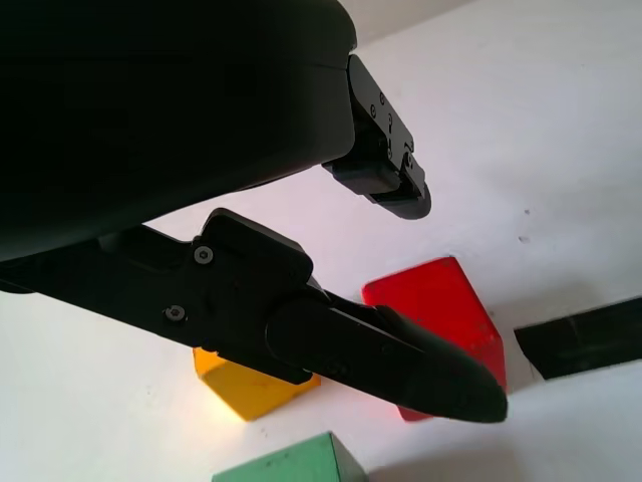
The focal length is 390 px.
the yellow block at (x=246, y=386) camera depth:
8.0 inches
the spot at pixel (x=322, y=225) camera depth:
12.3 inches
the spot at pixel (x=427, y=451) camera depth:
7.1 inches
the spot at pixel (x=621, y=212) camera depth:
9.1 inches
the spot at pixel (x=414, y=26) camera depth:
20.7 inches
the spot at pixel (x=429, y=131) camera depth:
13.9 inches
